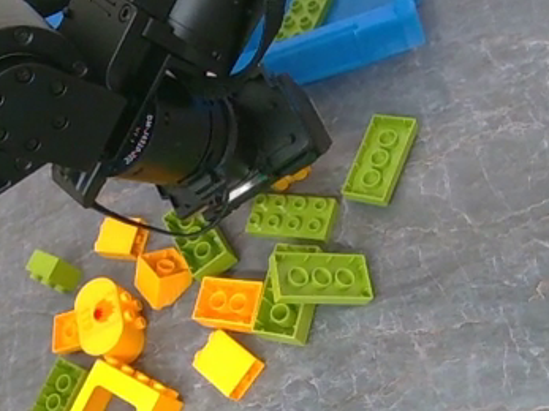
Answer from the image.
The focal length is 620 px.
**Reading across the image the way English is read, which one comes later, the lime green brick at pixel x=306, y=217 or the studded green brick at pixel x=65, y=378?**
the lime green brick

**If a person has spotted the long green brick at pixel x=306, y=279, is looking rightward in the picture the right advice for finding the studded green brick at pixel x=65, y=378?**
no

